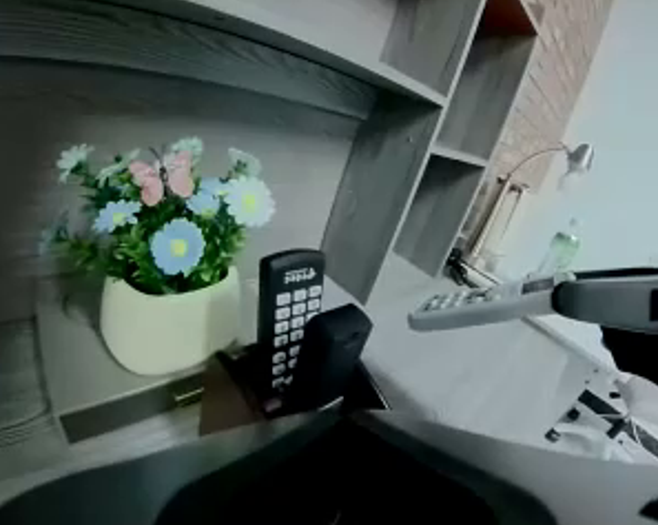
Which of pixel (619, 96) and pixel (397, 96) is at the front, depth-wise?
=> Looks like pixel (397, 96).
what is distance of pixel (96, 362) to the camera
(Unit: inches)
=> Somewhere near 9.9 inches.
Measure pixel (594, 165) to pixel (397, 96), straight line. (Unit: inches)
=> The distance is about 67.8 inches.
Is pixel (419, 204) in front of pixel (594, 165), as seen from the camera? Reply YES or NO.
=> YES
Compute the norm of the vector from pixel (335, 200) to pixel (619, 96). (Unit: inches)
=> That's roughly 73.9 inches.
